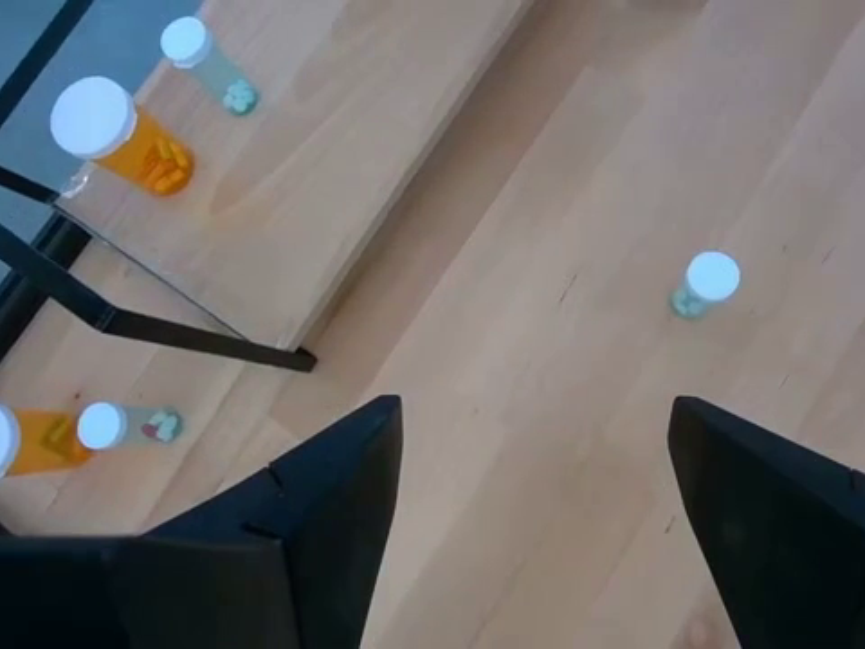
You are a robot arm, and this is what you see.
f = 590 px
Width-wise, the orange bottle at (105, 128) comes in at 0.038 metres.
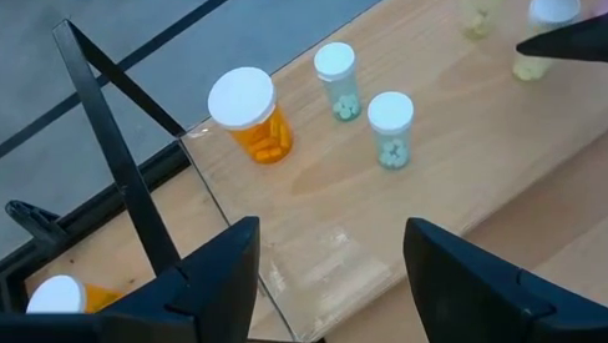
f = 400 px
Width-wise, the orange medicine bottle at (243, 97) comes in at 0.038 metres.
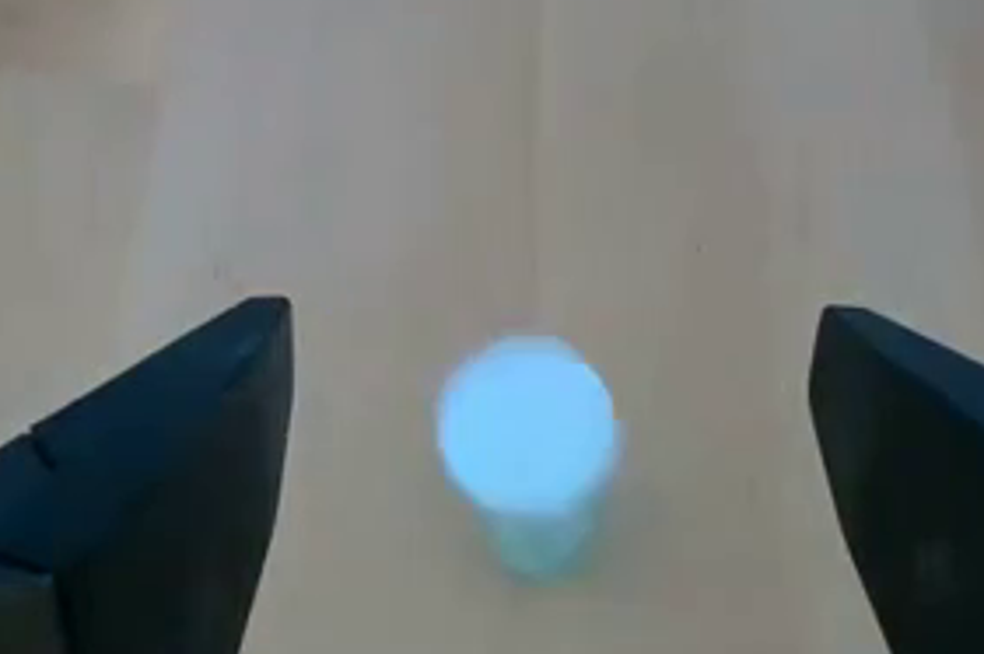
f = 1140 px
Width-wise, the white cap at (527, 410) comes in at 0.026 metres.
